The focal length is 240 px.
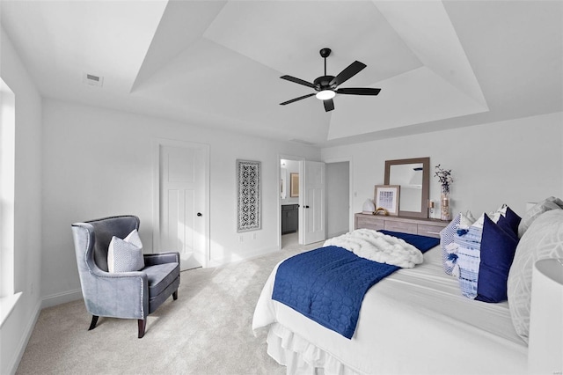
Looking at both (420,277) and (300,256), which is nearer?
(420,277)

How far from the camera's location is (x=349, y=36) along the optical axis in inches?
97.0

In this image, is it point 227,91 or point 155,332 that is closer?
point 155,332

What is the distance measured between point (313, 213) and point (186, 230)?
2.82 meters

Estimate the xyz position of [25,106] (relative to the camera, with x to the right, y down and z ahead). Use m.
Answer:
(-2.22, -0.70, 2.09)

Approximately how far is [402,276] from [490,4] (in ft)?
5.67

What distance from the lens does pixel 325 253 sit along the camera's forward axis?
2.08 m

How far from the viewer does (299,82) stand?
230cm

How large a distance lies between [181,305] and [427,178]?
4215 mm

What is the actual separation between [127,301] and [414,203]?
4398 mm

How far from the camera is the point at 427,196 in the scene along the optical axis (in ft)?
13.7

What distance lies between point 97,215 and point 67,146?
87 centimetres

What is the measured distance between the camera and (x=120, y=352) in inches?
76.0

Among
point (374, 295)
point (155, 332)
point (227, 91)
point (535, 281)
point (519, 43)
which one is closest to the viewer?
point (535, 281)

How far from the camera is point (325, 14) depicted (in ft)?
7.06

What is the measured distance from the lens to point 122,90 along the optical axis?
2541 mm

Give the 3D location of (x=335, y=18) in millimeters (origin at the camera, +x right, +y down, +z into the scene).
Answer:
(496, -1544, 2207)

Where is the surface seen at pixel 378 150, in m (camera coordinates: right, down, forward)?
(1.96, -0.73, 4.84)

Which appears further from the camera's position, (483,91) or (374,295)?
(483,91)

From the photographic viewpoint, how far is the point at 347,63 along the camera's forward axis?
118 inches

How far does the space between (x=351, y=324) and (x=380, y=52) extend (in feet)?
9.40

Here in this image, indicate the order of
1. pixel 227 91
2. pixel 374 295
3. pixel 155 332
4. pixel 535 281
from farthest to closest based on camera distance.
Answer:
pixel 227 91, pixel 155 332, pixel 374 295, pixel 535 281

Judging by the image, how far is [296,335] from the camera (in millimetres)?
1705
